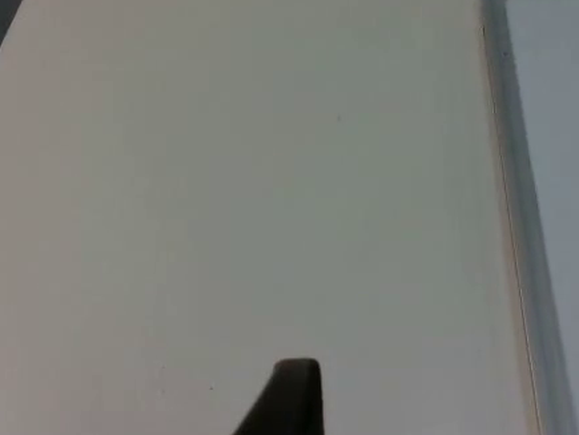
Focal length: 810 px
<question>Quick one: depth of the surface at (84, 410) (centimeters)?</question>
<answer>42.2 cm</answer>
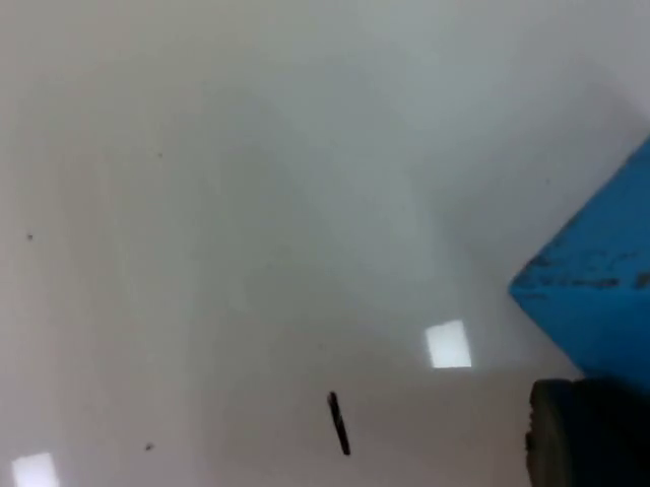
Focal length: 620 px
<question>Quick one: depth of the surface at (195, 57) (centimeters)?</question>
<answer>13.0 cm</answer>
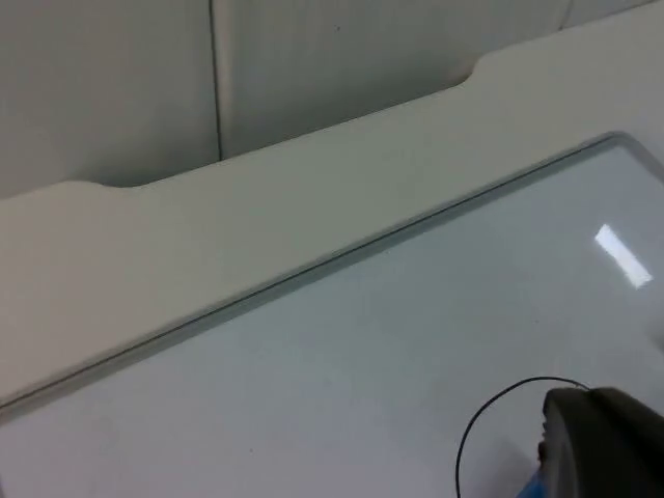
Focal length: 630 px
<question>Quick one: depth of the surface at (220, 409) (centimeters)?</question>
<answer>41.6 cm</answer>
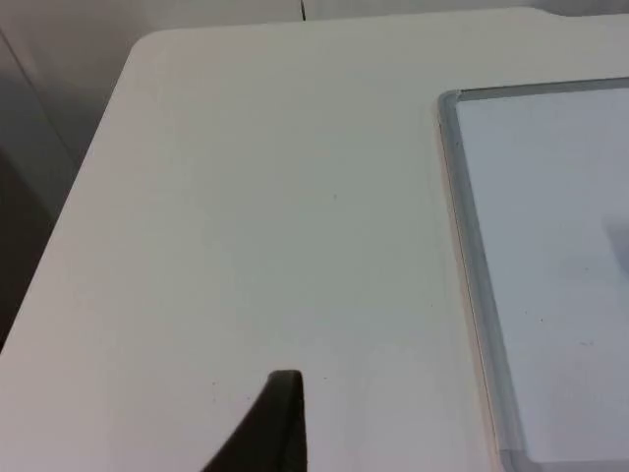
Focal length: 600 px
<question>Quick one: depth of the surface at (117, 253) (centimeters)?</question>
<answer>51.8 cm</answer>
